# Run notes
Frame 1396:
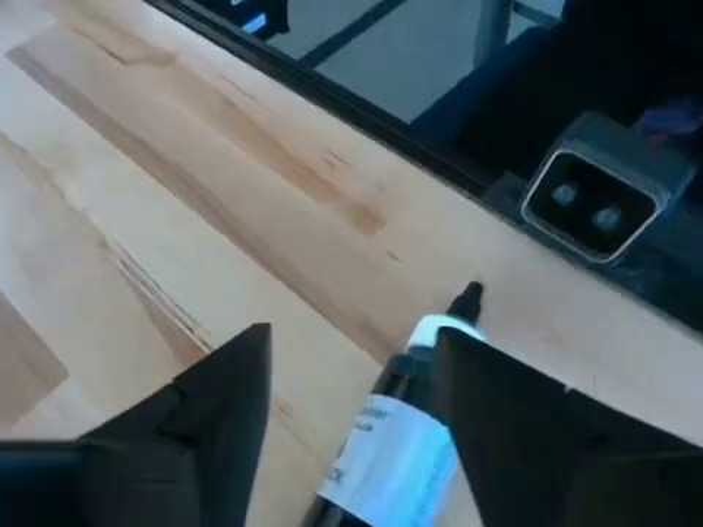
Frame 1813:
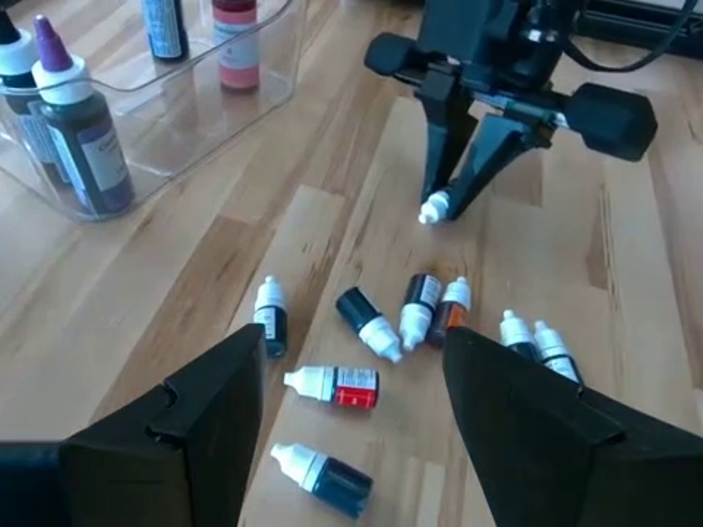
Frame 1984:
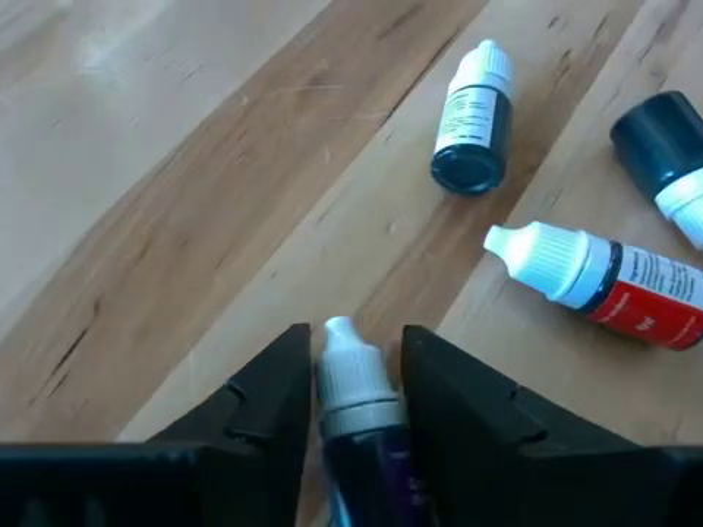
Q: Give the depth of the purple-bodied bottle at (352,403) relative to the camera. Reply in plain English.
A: From the lens, the purple-bodied bottle at (352,403) is about 0.091 m away.
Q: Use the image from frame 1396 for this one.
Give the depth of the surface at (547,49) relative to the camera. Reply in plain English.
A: The surface at (547,49) lies at roughly 0.326 m from the camera.
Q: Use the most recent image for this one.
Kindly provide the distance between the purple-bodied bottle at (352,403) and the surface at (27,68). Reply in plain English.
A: Taking depth into account, the purple-bodied bottle at (352,403) and the surface at (27,68) are 0.145 m apart.
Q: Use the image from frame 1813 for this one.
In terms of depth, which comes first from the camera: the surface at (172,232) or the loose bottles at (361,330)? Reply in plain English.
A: When the surface at (172,232) and the loose bottles at (361,330) are compared by distance to the camera, the closer is the loose bottles at (361,330).
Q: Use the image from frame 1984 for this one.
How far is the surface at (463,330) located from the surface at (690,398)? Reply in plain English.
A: From the surface at (463,330) to the surface at (690,398) it is 0.054 m.
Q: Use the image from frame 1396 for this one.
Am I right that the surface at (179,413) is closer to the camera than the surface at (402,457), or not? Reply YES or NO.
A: YES.
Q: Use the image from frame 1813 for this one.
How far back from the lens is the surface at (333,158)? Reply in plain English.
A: The distance from the camera to the surface at (333,158) is 0.380 m.
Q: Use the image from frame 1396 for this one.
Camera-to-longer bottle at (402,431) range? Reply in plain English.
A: Along the camera's viewing axis, the longer bottle at (402,431) is 0.148 m out.
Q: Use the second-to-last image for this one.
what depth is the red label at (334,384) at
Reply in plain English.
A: The z-distance from the camera to the red label at (334,384) is 0.242 m.
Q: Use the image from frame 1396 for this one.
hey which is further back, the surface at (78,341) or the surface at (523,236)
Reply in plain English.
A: Depth comparison of the surface at (78,341) and the surface at (523,236): the farther is the surface at (523,236).
